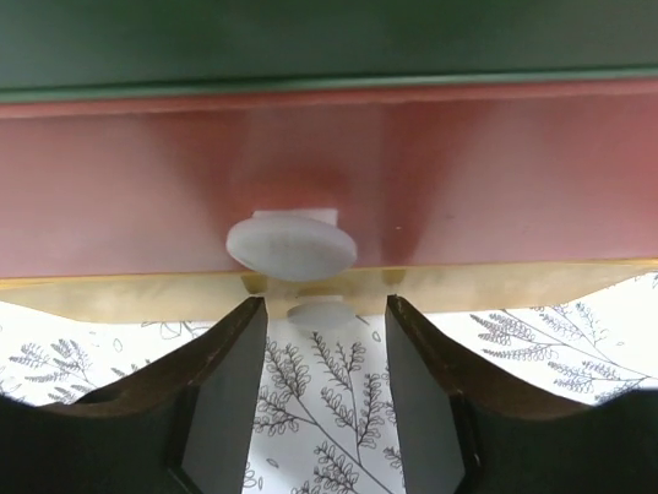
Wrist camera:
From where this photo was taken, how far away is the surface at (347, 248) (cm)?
~10.9 cm.
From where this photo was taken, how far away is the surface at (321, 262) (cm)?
~11.3 cm.
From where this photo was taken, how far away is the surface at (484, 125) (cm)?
~7.5 cm.
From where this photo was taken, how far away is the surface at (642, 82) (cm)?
~6.7 cm.
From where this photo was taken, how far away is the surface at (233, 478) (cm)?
~10.0 cm.
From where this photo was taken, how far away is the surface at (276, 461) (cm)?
~17.6 cm.
